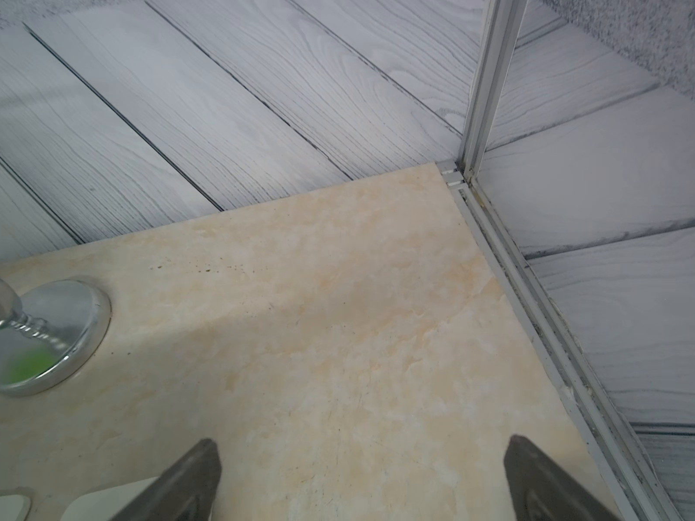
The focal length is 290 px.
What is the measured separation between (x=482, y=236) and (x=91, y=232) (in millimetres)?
617

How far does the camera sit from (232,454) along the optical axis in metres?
0.301

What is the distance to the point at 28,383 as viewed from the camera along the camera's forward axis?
0.354 metres

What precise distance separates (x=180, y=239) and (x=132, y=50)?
226 mm

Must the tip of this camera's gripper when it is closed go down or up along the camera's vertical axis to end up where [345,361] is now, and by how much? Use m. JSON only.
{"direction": "down", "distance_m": 0.056}

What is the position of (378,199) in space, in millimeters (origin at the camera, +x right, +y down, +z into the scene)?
(51, -89, 469)

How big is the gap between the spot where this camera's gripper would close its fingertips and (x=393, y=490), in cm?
23.0

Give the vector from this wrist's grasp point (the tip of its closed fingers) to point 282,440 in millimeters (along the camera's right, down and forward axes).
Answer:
(-73, 121, 210)

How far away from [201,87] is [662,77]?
472mm

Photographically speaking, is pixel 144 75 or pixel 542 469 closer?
pixel 542 469

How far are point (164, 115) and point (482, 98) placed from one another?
17.14 inches

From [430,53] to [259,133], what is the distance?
0.811 feet

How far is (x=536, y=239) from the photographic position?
41.0 centimetres

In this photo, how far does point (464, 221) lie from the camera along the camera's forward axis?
1.396ft

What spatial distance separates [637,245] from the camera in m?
0.276

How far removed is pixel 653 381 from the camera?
10.69 inches

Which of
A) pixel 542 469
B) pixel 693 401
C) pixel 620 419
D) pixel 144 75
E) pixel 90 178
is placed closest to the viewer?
pixel 542 469

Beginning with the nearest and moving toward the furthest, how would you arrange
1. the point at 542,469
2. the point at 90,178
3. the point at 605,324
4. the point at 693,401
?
the point at 542,469
the point at 693,401
the point at 605,324
the point at 90,178

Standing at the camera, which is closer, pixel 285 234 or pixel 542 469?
pixel 542 469

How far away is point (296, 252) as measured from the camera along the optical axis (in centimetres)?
43.3

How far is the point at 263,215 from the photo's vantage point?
0.480m

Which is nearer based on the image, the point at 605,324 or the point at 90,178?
the point at 605,324

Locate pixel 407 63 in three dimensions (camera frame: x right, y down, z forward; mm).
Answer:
(78, -235, 384)

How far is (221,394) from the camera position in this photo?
0.337 m

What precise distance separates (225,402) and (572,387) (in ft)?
1.254

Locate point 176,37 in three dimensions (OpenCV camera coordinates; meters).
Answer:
(-0.186, -0.227, 0.345)

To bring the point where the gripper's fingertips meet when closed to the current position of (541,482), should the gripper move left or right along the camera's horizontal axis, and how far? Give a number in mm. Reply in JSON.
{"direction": "right", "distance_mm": 42}
